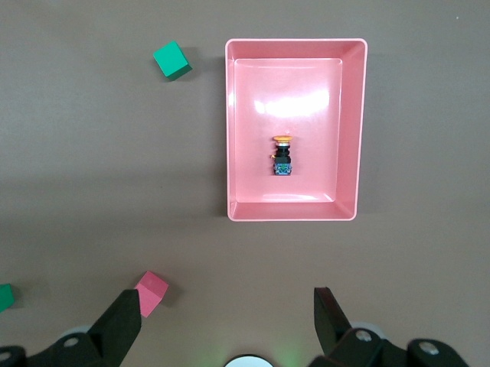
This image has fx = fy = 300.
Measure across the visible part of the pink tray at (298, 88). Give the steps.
True size ≈ 31.7 cm
Edges: (296, 39), (296, 219)
Size in the image = 219 − 39 = 180 px
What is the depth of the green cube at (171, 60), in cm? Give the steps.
True size ≈ 4.8 cm
Edges: (161, 67), (183, 54)
Size in the image = √((183 − 161)² + (67 − 54)²) = 26 px
Depth = focal length × true size ÷ size in the image = 300 × 4.8 ÷ 26 = 55.4 cm
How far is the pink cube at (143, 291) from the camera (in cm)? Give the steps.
True size ≈ 5.9 cm
Edges: (136, 286), (158, 302)
Size in the image = √((158 − 136)² + (302 − 286)²) = 27 px
Depth = focal length × true size ÷ size in the image = 300 × 5.9 ÷ 27 = 65.6 cm
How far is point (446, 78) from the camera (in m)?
0.59
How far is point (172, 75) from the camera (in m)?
0.57
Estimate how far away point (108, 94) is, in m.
0.60
